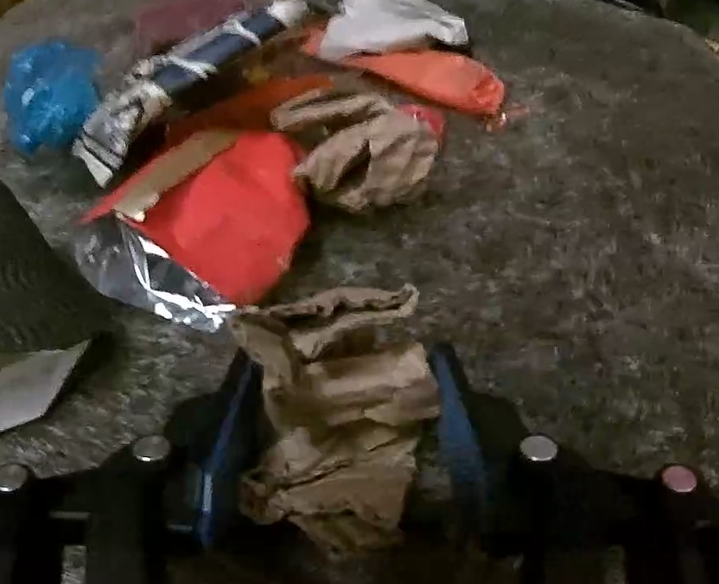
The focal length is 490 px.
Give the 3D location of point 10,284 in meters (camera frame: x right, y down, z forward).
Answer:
(-0.097, 0.001, 0.112)

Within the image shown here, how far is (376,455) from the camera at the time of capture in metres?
0.109

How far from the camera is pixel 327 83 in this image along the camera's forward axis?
169mm

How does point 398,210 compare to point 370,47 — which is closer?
point 398,210

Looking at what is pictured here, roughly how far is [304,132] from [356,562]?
0.138m

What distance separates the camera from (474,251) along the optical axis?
0.169m

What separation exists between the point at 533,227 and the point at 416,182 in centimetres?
5.1

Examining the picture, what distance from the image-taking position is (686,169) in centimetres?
20.5

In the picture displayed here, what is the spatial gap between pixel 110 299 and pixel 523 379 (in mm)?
135

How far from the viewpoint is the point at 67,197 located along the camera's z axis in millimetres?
188

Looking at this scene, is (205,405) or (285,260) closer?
(205,405)

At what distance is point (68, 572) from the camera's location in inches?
3.75

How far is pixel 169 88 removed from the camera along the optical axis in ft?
0.467

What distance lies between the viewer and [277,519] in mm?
103

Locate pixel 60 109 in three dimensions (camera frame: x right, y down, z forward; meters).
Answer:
(-0.116, -0.068, 0.155)

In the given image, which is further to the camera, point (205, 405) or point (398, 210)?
point (398, 210)

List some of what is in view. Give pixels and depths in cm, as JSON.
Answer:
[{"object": "red foil wrapper", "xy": [237, 215], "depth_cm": 14.4}, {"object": "grey felt-covered table", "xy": [619, 215], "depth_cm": 18.2}, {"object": "blue plastic bag", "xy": [49, 96], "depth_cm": 15.2}, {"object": "crumpled brown paper", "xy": [341, 422], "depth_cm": 10.8}, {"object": "orange wrapper", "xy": [437, 79], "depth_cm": 23.5}]

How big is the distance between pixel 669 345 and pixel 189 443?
146mm
